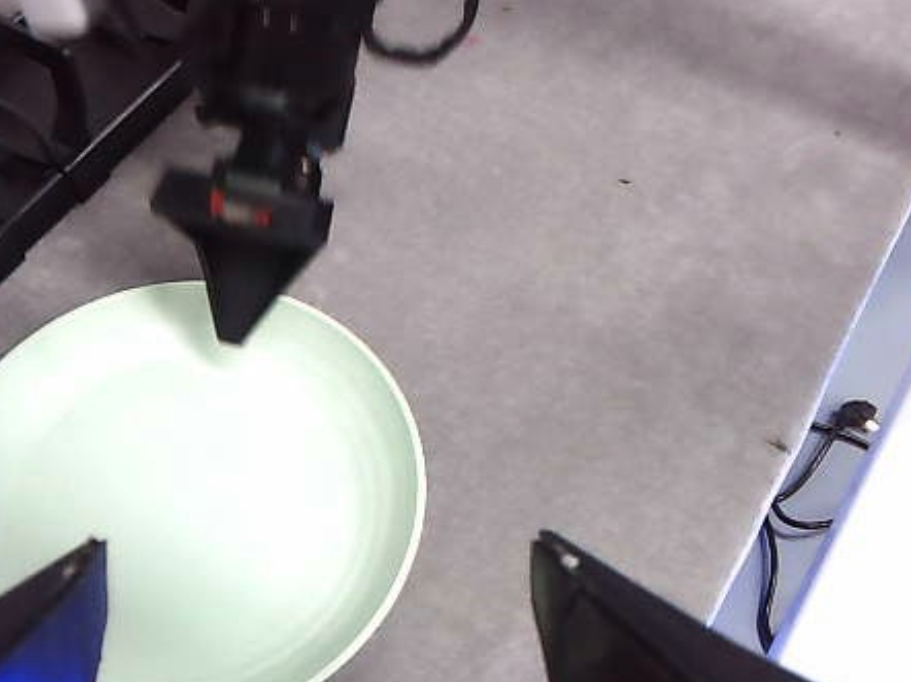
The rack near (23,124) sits 42 cm from the gripper's fingertips.
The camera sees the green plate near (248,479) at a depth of 40 cm.
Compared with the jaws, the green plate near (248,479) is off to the left.
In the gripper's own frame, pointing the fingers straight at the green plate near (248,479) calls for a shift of 3 cm to the left and 11 cm down.
